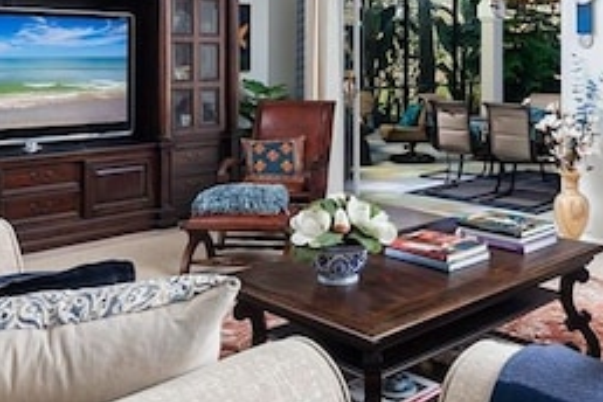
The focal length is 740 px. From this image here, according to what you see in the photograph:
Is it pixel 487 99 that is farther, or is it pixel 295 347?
pixel 487 99

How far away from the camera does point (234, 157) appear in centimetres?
591

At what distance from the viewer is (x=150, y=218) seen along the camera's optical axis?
18.5 feet

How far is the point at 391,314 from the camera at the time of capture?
2302 mm

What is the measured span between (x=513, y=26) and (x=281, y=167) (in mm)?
6158

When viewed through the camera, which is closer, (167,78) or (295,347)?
(295,347)

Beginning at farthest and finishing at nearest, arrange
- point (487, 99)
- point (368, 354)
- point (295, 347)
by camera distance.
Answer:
point (487, 99), point (368, 354), point (295, 347)

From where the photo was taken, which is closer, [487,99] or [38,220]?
[38,220]

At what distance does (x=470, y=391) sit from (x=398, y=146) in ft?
31.9

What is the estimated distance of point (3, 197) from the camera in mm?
4898

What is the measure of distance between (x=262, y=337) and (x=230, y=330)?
2.44ft

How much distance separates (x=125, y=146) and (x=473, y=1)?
6.67m

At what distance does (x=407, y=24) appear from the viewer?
10771 millimetres

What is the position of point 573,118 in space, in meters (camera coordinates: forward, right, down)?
(4.70, 1.81, -0.55)

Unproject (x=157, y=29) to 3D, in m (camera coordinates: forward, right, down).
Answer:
(5.48, -1.04, -1.28)

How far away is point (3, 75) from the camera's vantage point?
4.98 meters

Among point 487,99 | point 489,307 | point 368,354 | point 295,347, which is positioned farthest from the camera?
point 487,99

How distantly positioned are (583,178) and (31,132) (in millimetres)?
3722

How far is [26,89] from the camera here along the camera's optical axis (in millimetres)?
5100

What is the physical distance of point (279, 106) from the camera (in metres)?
5.47

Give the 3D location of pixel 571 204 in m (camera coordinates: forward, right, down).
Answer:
(4.68, 1.77, 0.02)

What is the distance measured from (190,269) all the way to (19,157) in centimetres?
143

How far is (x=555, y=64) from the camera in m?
9.70
